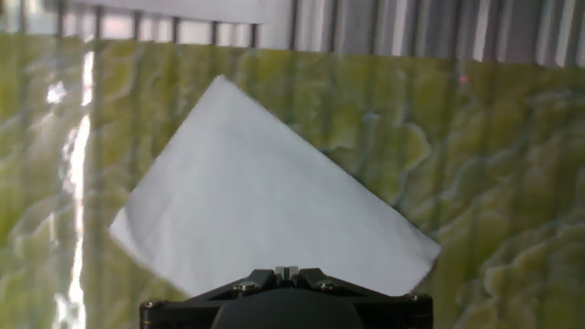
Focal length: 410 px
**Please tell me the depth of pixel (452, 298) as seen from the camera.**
17.1 inches

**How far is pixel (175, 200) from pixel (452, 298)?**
12.1 inches

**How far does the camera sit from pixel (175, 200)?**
17.1 inches

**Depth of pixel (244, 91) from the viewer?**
16.4 inches

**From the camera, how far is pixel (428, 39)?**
15.8 inches

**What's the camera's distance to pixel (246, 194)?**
16.9 inches

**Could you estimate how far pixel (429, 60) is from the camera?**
15.9 inches

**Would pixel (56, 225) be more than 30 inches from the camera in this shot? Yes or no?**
No

